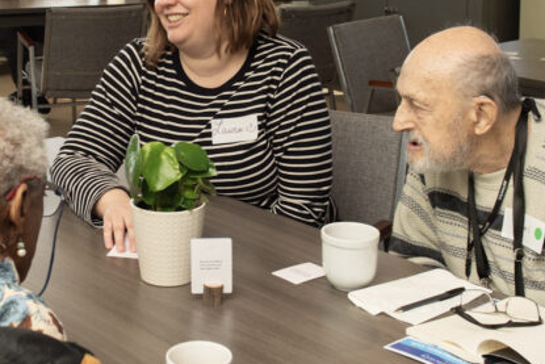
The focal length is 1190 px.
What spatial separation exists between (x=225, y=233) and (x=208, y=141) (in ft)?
1.43

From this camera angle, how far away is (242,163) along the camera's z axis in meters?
2.86

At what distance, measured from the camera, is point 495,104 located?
2162mm

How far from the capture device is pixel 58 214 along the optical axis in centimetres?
260

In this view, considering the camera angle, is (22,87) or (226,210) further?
(22,87)

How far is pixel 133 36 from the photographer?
5644mm

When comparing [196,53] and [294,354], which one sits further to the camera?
[196,53]

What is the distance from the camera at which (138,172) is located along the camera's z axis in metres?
2.12

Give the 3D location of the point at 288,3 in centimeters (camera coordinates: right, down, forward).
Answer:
(9, -107, 721)

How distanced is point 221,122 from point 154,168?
0.76 metres

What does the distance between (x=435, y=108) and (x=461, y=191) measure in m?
0.19

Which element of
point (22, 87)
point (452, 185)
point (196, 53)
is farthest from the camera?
point (22, 87)

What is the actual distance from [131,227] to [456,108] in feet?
2.23

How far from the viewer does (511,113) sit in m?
2.21

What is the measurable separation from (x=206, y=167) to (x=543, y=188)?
0.59m

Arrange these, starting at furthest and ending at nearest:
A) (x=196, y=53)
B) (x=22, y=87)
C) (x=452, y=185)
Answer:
(x=22, y=87)
(x=196, y=53)
(x=452, y=185)

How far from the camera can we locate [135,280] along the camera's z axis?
7.19ft

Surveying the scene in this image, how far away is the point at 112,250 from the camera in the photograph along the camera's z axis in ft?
7.71

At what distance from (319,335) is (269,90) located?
105cm

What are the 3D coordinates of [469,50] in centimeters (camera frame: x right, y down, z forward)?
(35, -23, 218)

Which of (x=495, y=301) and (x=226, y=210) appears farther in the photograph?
(x=226, y=210)

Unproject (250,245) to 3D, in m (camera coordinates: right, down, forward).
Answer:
(-0.05, 0.13, 2.40)

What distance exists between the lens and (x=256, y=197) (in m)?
2.88
